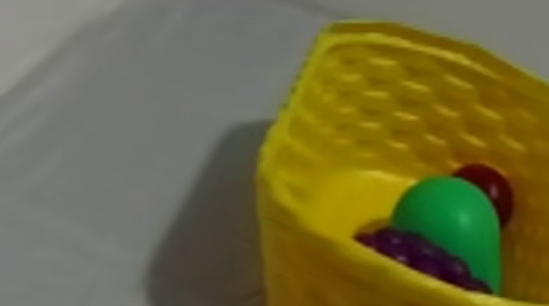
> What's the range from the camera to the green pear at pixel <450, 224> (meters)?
Approx. 0.337 m
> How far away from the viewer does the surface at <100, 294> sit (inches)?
Approx. 13.7 in
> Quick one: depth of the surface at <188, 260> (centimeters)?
Approx. 37.7 cm
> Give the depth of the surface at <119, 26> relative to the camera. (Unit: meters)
Approx. 0.607 m
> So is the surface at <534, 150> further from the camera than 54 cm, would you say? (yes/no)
No
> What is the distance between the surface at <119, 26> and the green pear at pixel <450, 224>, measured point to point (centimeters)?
Approx. 39.2 cm
